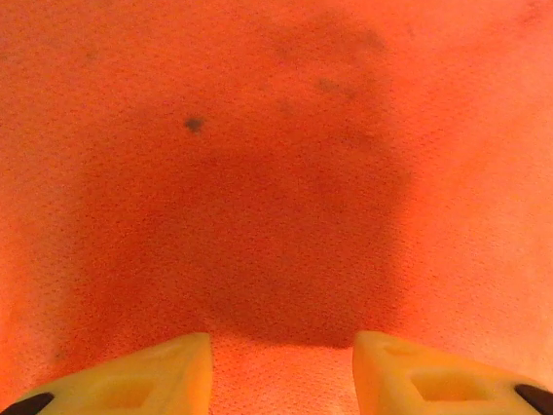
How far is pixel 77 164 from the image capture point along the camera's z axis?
8.2 centimetres

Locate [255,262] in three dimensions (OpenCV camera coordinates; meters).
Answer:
(-0.005, 0.013, 0.092)

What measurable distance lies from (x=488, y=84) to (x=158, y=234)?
8.7 cm

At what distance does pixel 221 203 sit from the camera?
8.8 centimetres

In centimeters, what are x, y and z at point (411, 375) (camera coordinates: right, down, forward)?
(2.5, 3.1, 7.0)

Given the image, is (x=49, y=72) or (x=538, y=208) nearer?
(x=49, y=72)

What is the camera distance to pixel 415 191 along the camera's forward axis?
94 millimetres

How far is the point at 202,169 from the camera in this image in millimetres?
86

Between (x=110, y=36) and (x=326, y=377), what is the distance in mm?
96

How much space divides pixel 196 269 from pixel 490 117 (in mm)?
81

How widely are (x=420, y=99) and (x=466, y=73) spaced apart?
0.53 inches

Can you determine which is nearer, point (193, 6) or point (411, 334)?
point (193, 6)

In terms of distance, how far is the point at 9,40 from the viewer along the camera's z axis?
7.6 cm

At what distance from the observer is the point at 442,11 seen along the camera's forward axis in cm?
8.7

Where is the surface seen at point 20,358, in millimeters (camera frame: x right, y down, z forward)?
(-60, 36, 88)

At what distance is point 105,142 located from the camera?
0.082 metres

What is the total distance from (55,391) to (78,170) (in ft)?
0.144

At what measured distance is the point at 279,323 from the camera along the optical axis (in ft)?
0.314

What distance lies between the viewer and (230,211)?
89 millimetres
